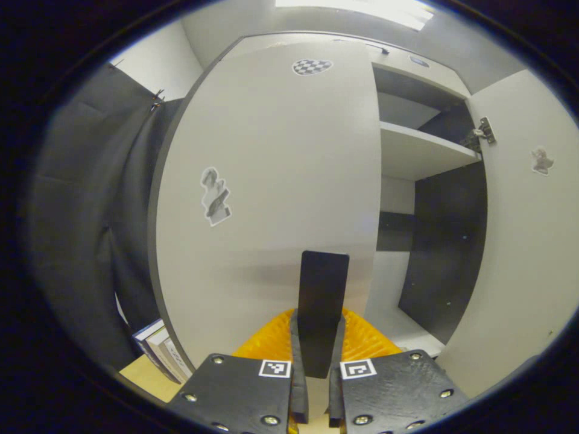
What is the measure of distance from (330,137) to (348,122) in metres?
0.034

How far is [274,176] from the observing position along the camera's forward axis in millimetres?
189

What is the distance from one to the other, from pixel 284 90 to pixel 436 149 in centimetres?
26.2

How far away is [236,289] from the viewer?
18.9 centimetres

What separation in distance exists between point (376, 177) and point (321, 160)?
6.0 cm

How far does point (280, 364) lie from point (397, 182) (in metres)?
0.544

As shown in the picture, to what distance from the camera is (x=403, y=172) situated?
1.326 ft

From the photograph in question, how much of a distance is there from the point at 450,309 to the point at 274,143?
457mm

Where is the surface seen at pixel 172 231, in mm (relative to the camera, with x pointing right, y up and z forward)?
(-139, -19, 196)

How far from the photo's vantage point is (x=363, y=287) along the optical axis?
173mm

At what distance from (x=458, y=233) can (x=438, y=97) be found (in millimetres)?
340

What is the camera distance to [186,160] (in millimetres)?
197

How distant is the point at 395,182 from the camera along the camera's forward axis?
18.59 inches

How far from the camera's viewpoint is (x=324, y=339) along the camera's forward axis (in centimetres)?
11.8

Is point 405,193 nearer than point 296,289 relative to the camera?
No

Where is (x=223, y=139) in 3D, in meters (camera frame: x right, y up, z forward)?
(-0.077, 0.099, 0.194)

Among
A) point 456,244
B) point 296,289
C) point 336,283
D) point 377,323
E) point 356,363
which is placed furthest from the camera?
point 377,323

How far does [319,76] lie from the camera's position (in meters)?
0.192

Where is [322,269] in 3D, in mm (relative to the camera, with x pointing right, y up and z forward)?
(23, -43, 131)

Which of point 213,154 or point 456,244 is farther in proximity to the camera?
point 456,244

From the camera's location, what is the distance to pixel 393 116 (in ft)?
1.277

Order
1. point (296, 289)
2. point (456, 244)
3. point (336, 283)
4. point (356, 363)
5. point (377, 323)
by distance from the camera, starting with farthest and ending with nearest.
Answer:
point (377, 323) > point (456, 244) > point (296, 289) > point (336, 283) > point (356, 363)

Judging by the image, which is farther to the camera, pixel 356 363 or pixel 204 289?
pixel 204 289
